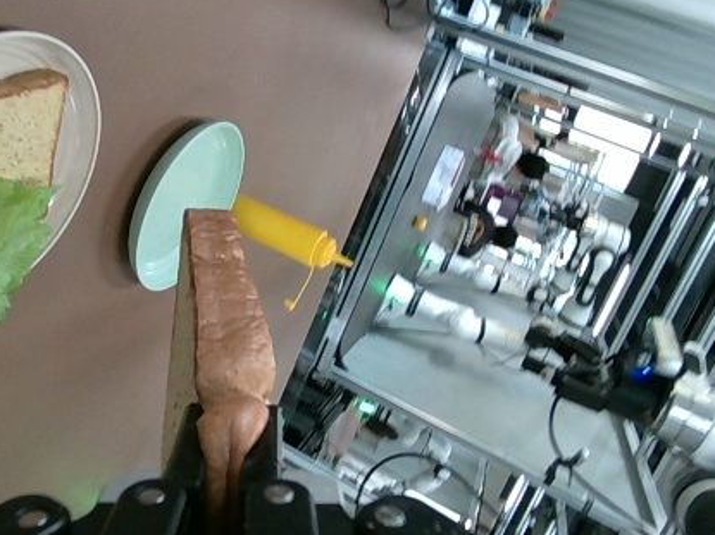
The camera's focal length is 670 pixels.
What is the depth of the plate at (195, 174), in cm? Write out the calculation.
Physical size ≈ 19.6 cm
Opposite edges: (134, 267), (235, 128)
Apparent size = sqrt((235 - 134)^2 + (267 - 128)^2) = 172 px
Depth = focal length * physical size / apparent size = 670 * 19.6 / 172 = 76.3 cm
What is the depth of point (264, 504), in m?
0.113
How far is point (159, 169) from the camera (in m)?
0.669
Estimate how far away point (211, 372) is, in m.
0.152
